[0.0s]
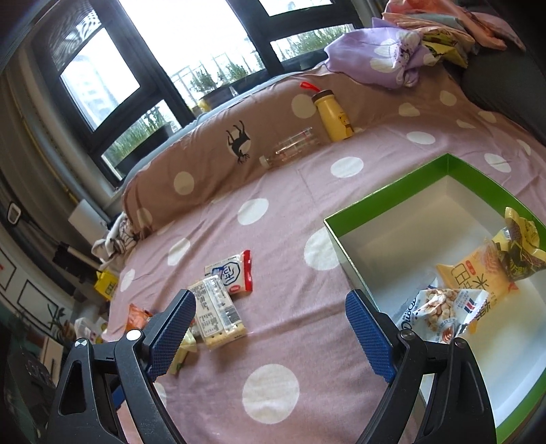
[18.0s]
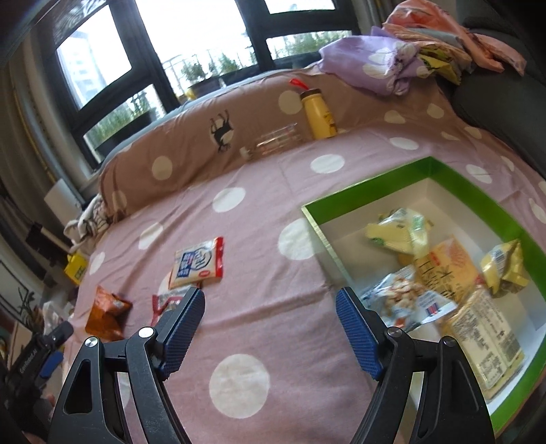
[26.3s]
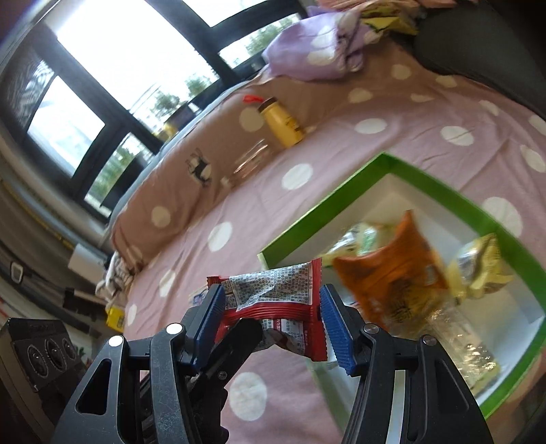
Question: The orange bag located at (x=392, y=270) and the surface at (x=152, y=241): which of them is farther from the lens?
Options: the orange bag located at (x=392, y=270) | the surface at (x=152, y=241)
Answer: the surface at (x=152, y=241)

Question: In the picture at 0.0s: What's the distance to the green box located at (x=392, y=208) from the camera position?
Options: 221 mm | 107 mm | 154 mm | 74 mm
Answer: 221 mm

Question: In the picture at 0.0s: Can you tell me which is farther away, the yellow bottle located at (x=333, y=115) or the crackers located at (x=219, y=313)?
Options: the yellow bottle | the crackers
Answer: the yellow bottle

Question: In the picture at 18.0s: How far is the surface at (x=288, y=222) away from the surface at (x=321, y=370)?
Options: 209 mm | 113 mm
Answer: 209 mm

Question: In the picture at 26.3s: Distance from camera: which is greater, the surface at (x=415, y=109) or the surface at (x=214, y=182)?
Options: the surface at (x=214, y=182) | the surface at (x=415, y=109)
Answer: the surface at (x=214, y=182)

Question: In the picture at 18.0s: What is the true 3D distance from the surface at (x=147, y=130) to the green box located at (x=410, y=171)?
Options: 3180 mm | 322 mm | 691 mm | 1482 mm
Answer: 691 mm

